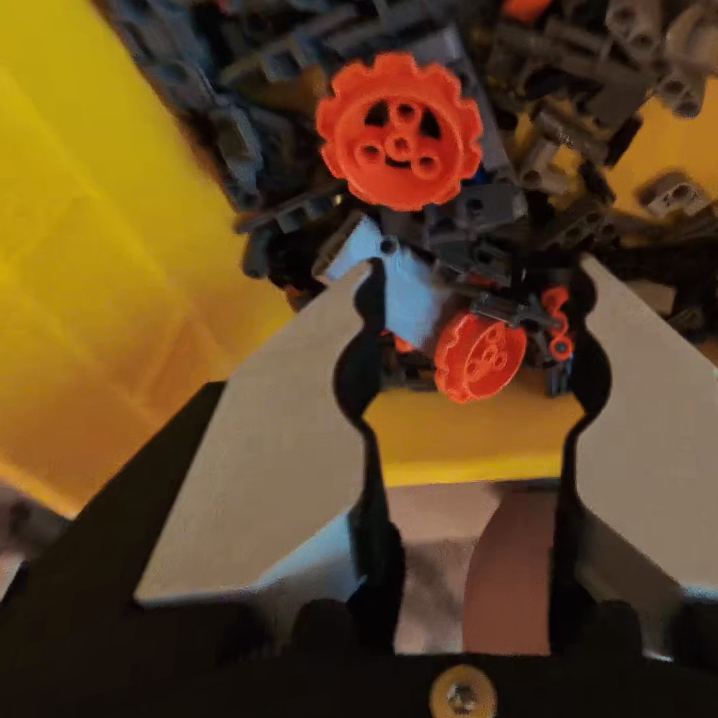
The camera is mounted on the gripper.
Q: The spot at pixel x=418, y=174 — depth? [cm] Format: JSON
A: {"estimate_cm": 13.4}
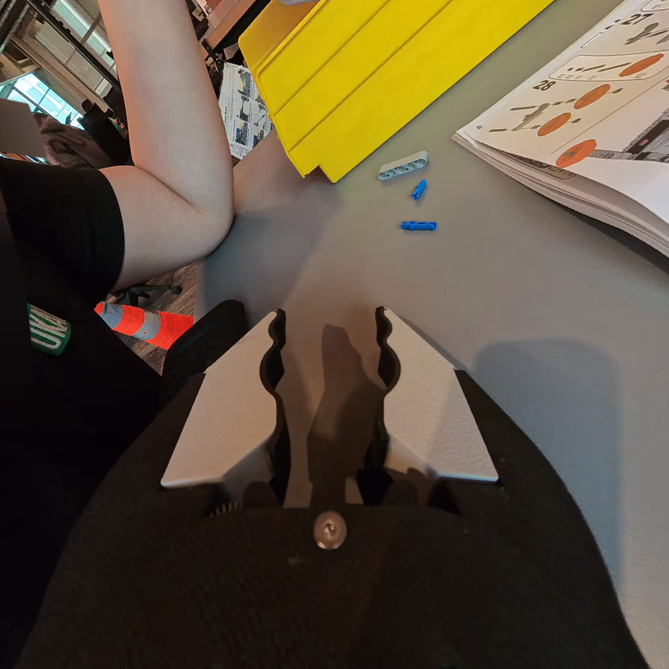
Q: The spot at pixel x=152, y=407 — depth? [cm] Format: JSON
A: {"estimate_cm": 23.5}
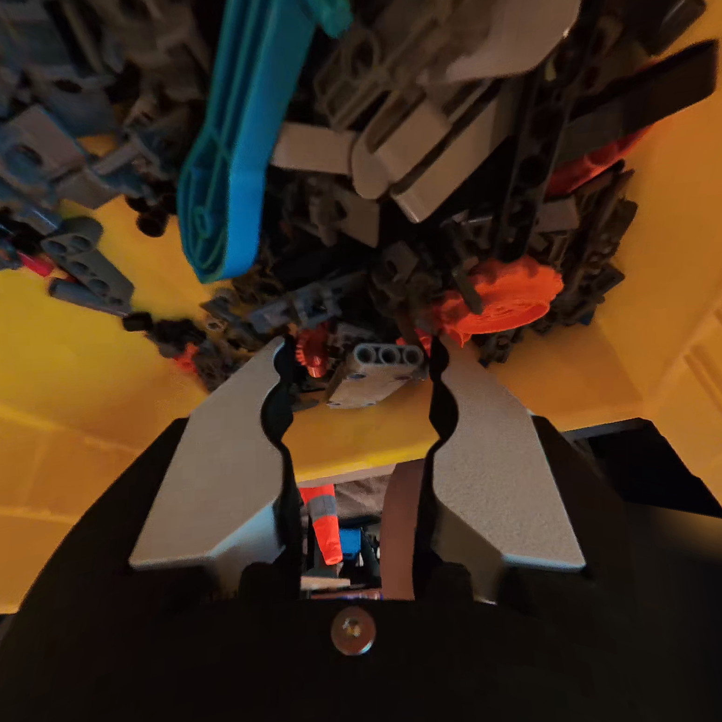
Q: The spot at pixel x=110, y=114 — depth? [cm] Format: JSON
A: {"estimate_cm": 8.3}
